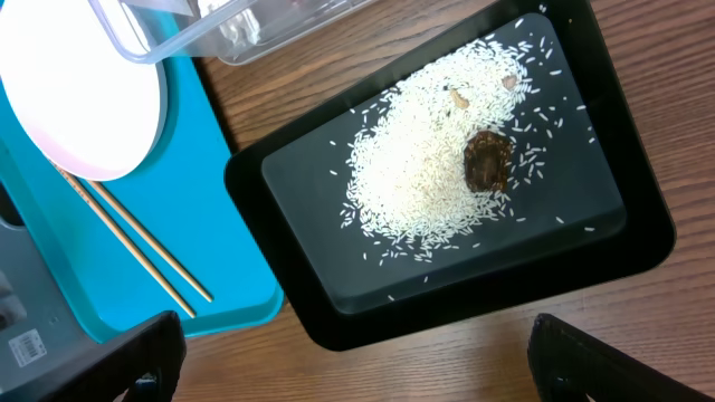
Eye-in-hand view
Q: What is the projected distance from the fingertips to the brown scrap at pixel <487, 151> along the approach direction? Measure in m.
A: 0.176 m more.
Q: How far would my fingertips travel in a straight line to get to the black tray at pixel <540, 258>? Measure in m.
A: The gap is 0.229 m.
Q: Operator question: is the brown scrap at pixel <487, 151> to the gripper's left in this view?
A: No
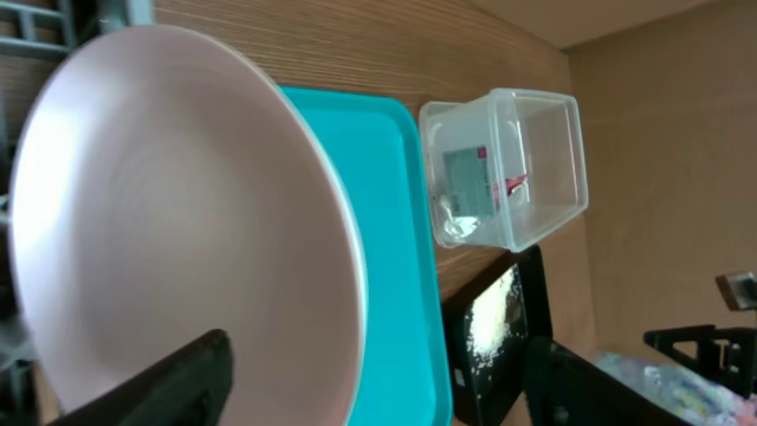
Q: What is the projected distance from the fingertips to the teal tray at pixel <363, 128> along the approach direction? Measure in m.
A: 0.332 m more.
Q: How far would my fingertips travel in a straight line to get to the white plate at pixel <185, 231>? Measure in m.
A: The gap is 0.100 m.
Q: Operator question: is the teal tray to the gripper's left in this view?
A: Yes
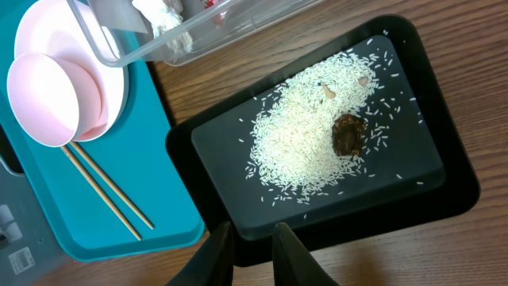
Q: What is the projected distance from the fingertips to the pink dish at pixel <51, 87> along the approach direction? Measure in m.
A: 0.292 m more.
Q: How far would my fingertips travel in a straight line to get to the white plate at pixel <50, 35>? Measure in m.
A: The gap is 0.419 m.
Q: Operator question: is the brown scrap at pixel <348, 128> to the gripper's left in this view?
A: No
